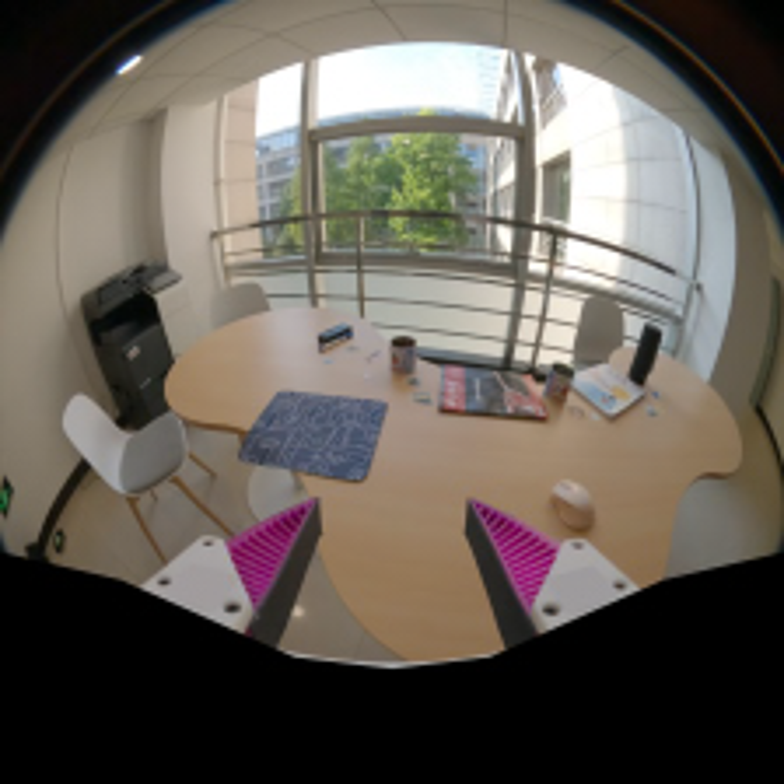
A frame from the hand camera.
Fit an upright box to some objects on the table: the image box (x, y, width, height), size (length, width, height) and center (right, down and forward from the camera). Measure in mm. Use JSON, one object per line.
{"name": "beige computer mouse", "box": [553, 480, 42, 52], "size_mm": [102, 61, 36], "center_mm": [329, 208, 455]}

